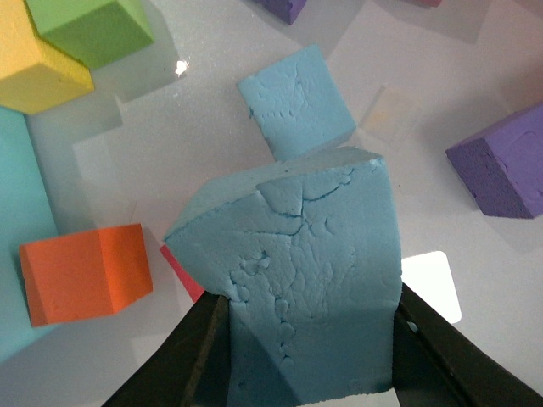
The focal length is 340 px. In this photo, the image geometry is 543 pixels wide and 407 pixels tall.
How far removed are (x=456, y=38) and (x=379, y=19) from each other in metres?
0.06

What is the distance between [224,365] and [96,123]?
27.7 centimetres

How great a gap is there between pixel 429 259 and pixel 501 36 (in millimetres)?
184

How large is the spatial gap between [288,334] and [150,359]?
0.03 meters

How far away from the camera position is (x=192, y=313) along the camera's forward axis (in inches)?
3.03

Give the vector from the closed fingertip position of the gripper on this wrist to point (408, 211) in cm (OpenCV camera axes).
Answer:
(10.1, -1.9, 16.9)

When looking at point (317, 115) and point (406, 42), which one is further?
point (406, 42)

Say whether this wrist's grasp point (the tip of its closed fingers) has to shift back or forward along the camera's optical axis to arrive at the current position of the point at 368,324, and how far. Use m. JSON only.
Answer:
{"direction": "back", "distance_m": 0.018}

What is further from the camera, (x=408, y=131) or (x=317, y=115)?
(x=408, y=131)

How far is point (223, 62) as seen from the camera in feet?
0.93

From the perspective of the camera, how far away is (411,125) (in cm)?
27.0

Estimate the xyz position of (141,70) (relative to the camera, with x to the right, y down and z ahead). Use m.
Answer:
(-0.112, -0.118, 0.289)

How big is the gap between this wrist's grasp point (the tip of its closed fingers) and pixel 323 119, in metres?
0.13

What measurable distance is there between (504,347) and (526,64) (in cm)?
22.2

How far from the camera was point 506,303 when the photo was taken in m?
0.26

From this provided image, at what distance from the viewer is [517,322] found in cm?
26.2

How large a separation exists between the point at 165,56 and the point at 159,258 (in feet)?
0.56

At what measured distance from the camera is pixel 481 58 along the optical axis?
10.45 inches

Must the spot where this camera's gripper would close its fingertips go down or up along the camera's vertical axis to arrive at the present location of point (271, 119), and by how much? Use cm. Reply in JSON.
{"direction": "up", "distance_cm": 7.7}

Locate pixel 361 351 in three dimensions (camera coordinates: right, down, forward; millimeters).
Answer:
(23, 36, 85)

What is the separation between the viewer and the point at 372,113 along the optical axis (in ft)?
0.90

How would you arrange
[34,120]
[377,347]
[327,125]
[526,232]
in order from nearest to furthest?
[377,347]
[327,125]
[526,232]
[34,120]

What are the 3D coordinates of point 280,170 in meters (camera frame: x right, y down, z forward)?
(0.002, -0.010, 0.089)

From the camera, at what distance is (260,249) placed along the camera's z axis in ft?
0.27

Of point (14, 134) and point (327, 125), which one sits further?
point (14, 134)

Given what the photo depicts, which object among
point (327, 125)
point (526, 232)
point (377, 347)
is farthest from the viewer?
point (526, 232)

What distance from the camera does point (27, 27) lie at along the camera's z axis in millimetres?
230
